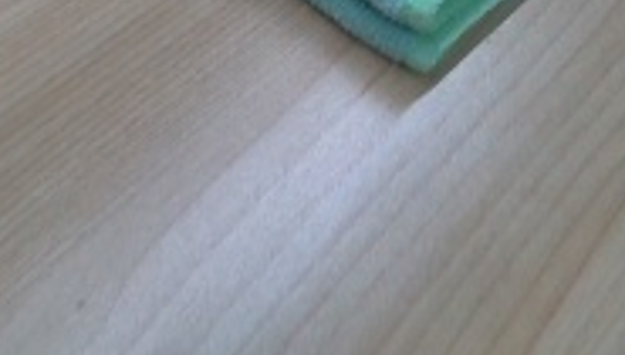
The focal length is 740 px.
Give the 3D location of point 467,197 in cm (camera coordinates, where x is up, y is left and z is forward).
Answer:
(-0.4, -3.5, 17.5)

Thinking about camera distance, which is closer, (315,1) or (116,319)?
(116,319)

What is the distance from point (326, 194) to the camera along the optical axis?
0.17m

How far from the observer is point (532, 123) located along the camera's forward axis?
0.604ft

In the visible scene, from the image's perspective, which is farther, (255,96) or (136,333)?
(255,96)

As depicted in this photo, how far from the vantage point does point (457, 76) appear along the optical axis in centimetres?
18.8

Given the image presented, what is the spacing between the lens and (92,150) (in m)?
0.17

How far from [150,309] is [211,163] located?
0.121ft

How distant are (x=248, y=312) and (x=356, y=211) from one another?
0.112 ft

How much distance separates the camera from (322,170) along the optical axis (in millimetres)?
175

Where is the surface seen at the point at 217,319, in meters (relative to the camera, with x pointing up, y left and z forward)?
(-0.030, 0.021, 0.160)

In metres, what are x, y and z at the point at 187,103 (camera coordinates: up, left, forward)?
(0.019, 0.031, 0.181)

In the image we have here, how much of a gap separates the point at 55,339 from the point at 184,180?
4.5 centimetres

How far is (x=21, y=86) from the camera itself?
0.18 metres

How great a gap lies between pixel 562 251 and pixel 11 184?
5.02 inches

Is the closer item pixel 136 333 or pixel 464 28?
pixel 136 333

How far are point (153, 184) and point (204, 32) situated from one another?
45 mm

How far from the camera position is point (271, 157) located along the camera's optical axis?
176mm

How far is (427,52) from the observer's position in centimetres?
18.2

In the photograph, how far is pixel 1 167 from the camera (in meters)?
0.17

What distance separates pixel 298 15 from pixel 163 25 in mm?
36
